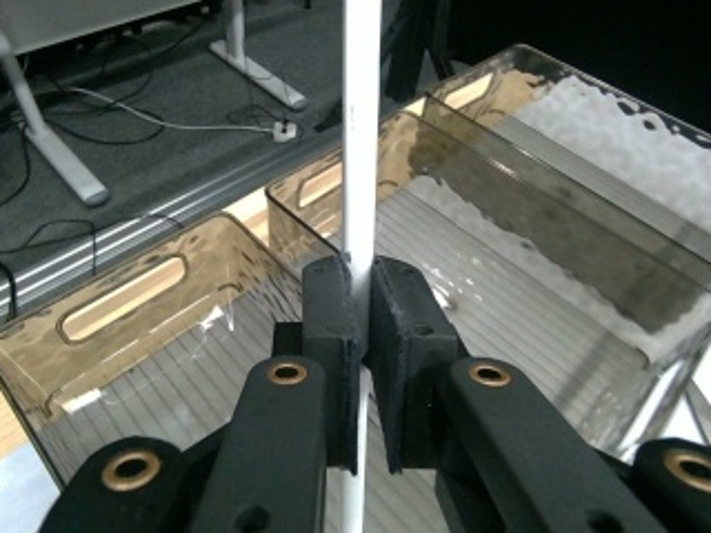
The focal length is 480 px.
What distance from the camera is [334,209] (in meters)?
0.41

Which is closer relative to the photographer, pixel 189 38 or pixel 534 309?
pixel 534 309

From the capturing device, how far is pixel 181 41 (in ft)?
6.03

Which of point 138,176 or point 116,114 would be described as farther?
point 116,114

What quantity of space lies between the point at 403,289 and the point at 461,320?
0.921 ft

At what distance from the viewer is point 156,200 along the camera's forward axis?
132.5 cm

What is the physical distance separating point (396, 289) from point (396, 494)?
22.7 centimetres

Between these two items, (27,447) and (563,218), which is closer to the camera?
(27,447)

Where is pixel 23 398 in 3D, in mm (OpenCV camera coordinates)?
(-184, 73, 250)

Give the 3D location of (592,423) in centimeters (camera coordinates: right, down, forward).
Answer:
(15.5, 10.3, 33.0)

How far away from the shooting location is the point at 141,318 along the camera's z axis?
0.31 metres

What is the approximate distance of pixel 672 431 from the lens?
33.6 cm

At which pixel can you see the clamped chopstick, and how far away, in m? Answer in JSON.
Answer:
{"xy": [361, 145], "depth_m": 0.105}

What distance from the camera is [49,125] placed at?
1.45 metres

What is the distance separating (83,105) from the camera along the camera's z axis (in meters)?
1.53

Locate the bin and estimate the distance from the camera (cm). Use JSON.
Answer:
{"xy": [178, 323], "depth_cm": 32.9}

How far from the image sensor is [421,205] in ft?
1.44

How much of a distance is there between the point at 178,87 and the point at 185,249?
1578mm

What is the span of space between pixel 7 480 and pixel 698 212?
573 millimetres
